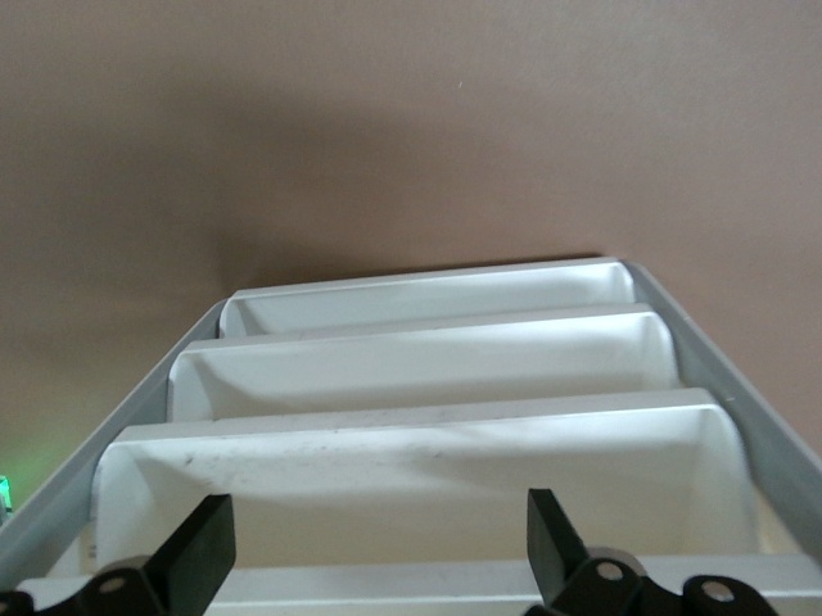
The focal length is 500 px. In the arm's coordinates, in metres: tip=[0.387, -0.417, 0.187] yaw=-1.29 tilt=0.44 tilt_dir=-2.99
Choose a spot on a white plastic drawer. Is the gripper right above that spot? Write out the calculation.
White plastic drawer: at (380, 300)
Where the gripper would land: (394, 415)
Gap right in the picture ≈ -0.021 m
Gap up in the picture ≈ -0.018 m (as if seen from straight overhead; perspective puts the point's pixel above the landing spot)
Picture right, in the arm's axes = (cos(yaw), sin(yaw)) = (cos(-1.29), sin(-1.29)) = (0.277, -0.961)
Picture up, in the arm's axes = (-sin(yaw), cos(yaw)) = (0.961, 0.277)
Move = gap right × picture right + gap up × picture up = -0.021 × (0.277, -0.961) + (-0.018) × (0.961, 0.277) = (-0.023, 0.015) m
Goal = tip + move = (0.387, -0.417) + (-0.023, 0.015) = (0.364, -0.402) m
Distance to move = √((-0.023)² + 0.015²) = 0.027 m
Lined up (within 0.02 m)? 0.027 ≥ 0.02, so no
